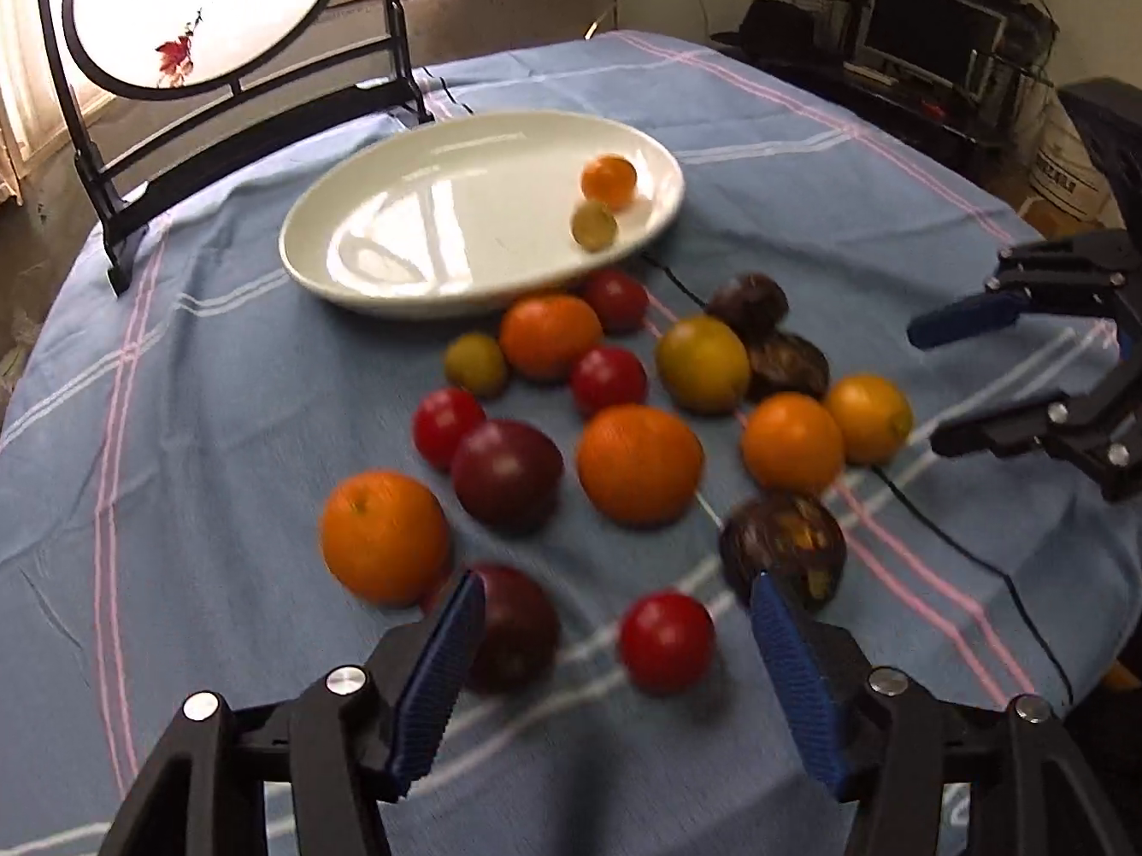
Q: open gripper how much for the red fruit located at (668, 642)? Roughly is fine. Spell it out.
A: three centimetres
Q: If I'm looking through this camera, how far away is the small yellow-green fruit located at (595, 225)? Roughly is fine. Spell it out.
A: twenty-six centimetres
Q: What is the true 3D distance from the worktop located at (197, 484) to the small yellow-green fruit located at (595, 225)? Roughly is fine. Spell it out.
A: twenty-four centimetres
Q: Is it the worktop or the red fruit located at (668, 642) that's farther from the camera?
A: the worktop
